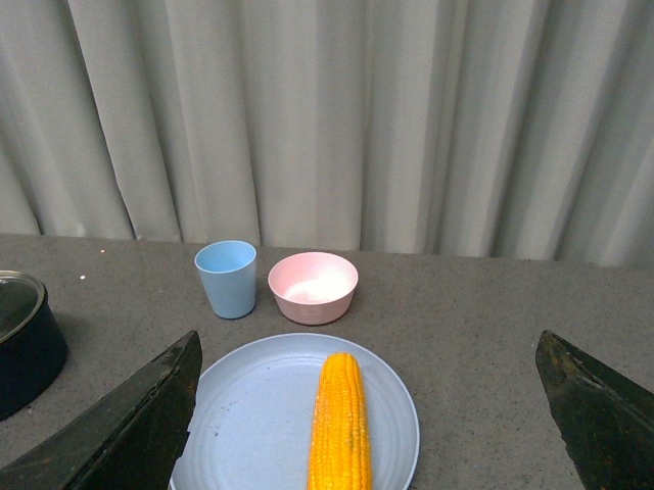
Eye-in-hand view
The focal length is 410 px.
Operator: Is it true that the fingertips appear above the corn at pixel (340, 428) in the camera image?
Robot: yes
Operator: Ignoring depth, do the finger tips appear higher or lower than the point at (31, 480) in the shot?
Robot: higher
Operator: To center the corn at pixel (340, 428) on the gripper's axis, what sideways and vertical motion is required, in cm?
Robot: right 0.3 cm; down 23.2 cm
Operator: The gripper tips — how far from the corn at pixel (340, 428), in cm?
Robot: about 27.4 cm
